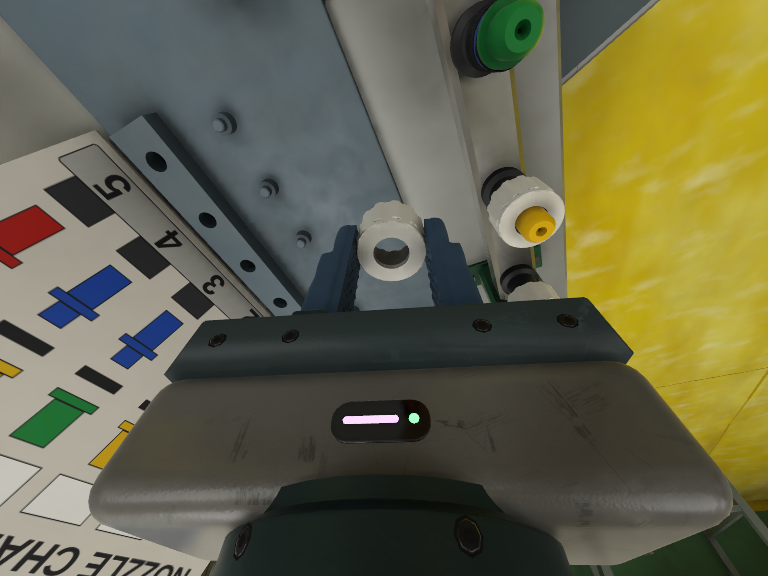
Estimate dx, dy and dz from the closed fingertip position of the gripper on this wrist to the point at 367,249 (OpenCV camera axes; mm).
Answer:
(-13, 9, -16)

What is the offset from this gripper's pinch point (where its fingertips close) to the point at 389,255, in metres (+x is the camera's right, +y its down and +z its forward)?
(-0.001, 0.009, 0.010)

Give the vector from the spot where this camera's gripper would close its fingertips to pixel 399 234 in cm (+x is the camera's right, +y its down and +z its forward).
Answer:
(0.3, 0.3, -2.2)

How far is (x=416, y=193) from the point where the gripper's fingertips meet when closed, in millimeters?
143

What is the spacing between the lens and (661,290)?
4.556ft

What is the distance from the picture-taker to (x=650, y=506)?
4.2 cm

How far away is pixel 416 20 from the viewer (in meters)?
0.20

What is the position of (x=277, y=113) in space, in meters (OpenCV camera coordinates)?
(-0.090, -0.148, 0.236)

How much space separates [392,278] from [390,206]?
39 mm

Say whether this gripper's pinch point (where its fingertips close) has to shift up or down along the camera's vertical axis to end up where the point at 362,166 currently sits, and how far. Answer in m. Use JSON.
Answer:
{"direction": "up", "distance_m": 0.085}

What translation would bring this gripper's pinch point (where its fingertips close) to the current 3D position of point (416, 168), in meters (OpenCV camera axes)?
(0.027, -0.086, 0.108)

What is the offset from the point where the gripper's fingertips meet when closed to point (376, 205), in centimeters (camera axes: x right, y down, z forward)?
(-0.8, -1.6, -0.8)

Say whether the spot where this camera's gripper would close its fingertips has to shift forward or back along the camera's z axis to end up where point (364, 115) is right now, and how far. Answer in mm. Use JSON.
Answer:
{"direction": "forward", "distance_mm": 74}

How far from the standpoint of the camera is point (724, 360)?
5.642 ft

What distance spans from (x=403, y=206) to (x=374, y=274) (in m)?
0.04

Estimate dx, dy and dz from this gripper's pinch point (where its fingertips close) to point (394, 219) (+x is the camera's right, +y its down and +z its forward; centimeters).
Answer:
(0.1, -0.4, -2.5)

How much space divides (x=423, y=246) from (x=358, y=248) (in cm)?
3.4

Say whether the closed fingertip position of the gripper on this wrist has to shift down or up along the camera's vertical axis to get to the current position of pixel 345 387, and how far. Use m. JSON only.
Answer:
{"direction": "down", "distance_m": 0.051}

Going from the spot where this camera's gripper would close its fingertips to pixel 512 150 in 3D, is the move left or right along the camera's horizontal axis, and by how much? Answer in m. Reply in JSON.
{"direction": "right", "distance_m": 0.084}

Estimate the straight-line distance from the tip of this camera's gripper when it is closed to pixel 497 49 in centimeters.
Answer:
9.2
